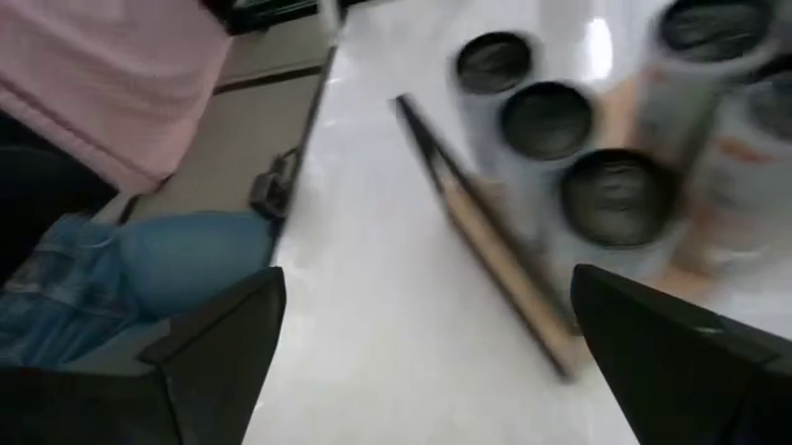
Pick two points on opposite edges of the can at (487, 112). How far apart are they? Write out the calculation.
True span ≈ 11.1 cm
Edges: (480, 174), (497, 32)
Span in the image = sqrt((497 - 480)^2 + (174 - 32)^2) = 143 px
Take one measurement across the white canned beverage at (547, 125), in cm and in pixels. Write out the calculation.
True span ≈ 7.4 cm
Edges: (505, 196), (572, 86)
Span in the image = sqrt((572 - 505)^2 + (196 - 86)^2) = 129 px
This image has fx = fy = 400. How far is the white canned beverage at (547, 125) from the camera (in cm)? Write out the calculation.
Distance from the camera = focal length * true span / span in the image = 400 * 7.4 / 129 = 22.9 cm
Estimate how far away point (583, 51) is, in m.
0.489
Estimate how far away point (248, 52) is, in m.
2.389
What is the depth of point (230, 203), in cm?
176.4
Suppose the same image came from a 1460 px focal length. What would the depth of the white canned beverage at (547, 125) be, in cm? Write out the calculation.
Distance from the camera = focal length * true span / span in the image = 1460 * 7.4 / 129 = 83.8 cm
